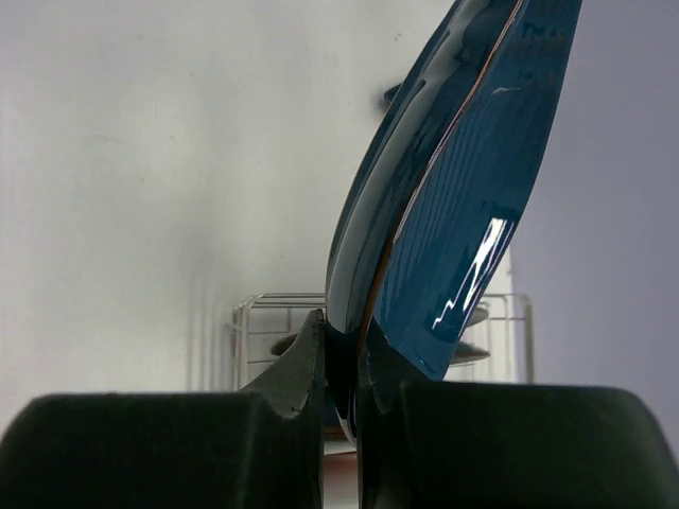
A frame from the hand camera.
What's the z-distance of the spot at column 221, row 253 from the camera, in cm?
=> Its depth is about 45 centimetres.
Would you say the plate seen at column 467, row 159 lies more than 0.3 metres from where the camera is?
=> no
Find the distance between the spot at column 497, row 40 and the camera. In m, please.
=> The depth is 0.09 metres.
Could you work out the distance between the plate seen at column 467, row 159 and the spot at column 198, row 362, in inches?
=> That's roughly 14 inches.
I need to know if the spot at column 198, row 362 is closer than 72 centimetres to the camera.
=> yes
